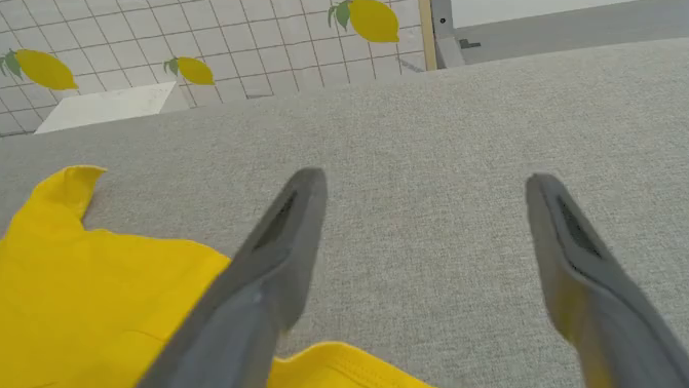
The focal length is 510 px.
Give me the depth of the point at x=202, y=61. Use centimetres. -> Approximately 89.4 cm.
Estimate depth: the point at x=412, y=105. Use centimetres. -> Roughly 35.5 cm.
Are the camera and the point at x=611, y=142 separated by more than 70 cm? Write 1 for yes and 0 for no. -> 0
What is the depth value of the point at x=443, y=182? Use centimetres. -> Approximately 28.3 cm.
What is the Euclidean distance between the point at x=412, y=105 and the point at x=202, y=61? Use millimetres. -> It comes to 637 mm.
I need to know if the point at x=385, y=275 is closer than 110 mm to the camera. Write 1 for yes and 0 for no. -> 0
